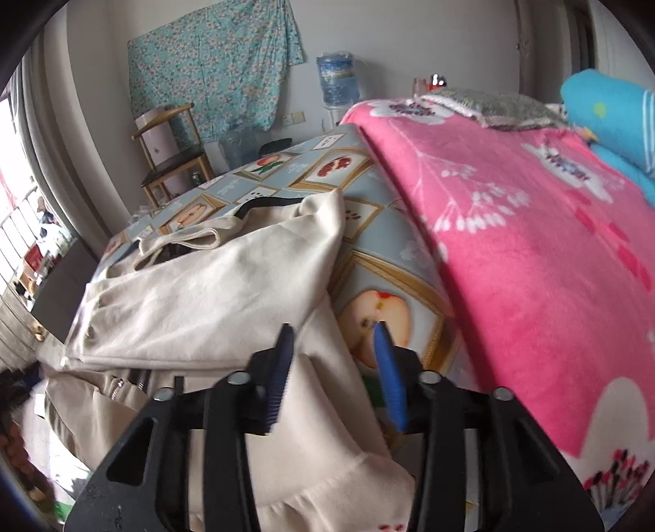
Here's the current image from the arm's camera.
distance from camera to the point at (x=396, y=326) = 0.198 m.
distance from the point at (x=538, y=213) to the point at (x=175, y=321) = 0.450 m.
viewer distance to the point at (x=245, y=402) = 0.070 m.
